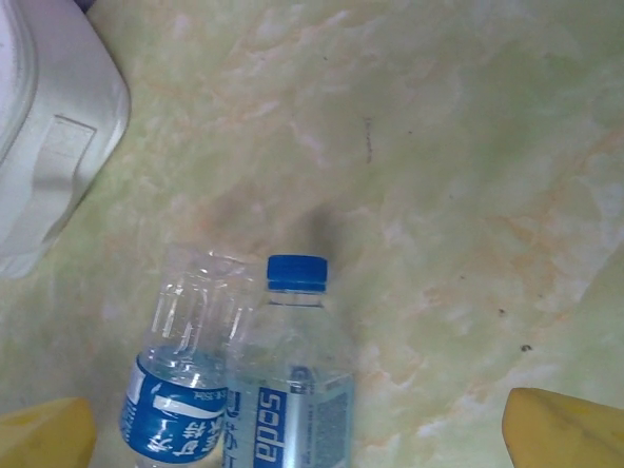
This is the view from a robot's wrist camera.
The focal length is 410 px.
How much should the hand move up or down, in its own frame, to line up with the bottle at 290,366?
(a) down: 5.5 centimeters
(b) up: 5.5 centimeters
a
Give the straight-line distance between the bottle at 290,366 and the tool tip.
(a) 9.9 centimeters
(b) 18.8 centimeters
a
